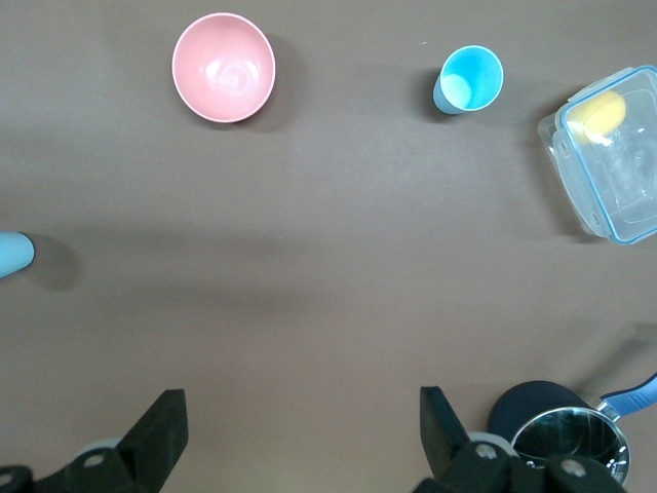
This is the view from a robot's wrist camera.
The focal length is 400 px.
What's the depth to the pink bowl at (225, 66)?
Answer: Roughly 0.549 m from the viewpoint.
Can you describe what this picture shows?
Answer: Several kitchen items, including a bowl, a blue cup, a clear lidded container with something yellow inside and a pot with a blue handle, sit spread out on a plain grey-brown surface, with dark gripper parts along the bottom edge.
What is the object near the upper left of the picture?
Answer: It is a pink bowl.
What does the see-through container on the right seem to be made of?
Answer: It seems to be made of clear plastic.
